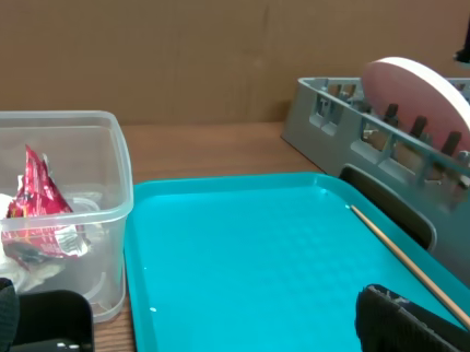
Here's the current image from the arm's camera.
Prompt: Give me the fingertip distance to the chopstick. Reply in plain English.
Response: It's 34 cm.

